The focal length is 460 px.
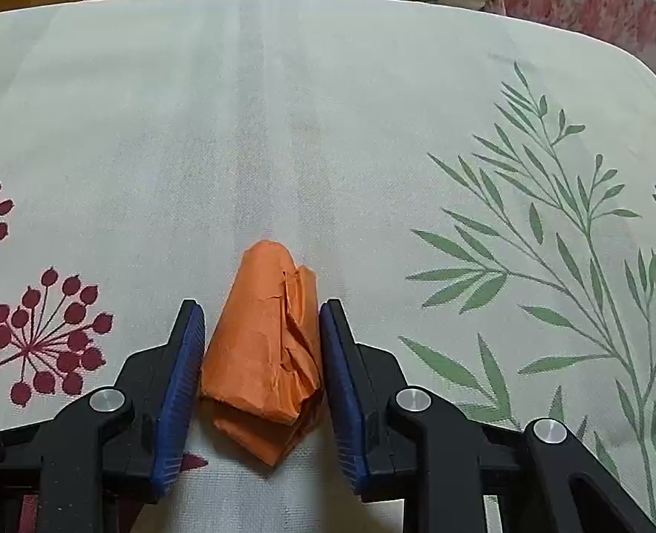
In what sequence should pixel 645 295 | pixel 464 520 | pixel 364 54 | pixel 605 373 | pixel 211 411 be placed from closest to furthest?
pixel 464 520, pixel 211 411, pixel 605 373, pixel 645 295, pixel 364 54

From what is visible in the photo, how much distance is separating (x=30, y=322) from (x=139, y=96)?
0.11 metres

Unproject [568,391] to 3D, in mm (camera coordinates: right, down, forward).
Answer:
(79, 43, 132)

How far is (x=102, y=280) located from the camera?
0.13 metres

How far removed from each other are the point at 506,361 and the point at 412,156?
88 millimetres

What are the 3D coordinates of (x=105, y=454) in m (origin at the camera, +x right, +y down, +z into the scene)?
(-0.036, 0.033, 0.067)

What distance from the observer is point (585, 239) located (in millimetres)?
169

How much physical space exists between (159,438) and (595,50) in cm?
36.6

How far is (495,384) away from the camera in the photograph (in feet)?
0.43

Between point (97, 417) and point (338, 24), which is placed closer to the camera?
point (97, 417)

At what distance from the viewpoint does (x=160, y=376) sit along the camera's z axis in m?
0.09

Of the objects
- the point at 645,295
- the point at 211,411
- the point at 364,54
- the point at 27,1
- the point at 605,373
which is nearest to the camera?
the point at 211,411

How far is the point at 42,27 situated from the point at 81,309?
18.9cm

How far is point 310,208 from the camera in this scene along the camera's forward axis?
0.508 feet

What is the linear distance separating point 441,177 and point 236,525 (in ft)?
0.46

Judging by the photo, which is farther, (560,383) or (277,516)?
(560,383)

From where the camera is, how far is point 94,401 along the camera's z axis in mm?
74

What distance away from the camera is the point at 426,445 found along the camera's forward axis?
0.07 m

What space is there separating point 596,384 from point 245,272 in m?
0.12

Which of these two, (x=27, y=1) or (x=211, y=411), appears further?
(x=27, y=1)

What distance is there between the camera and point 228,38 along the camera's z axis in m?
0.20

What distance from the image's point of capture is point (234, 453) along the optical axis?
0.11 m

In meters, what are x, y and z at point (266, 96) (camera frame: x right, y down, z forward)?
(-0.025, -0.072, 0.183)
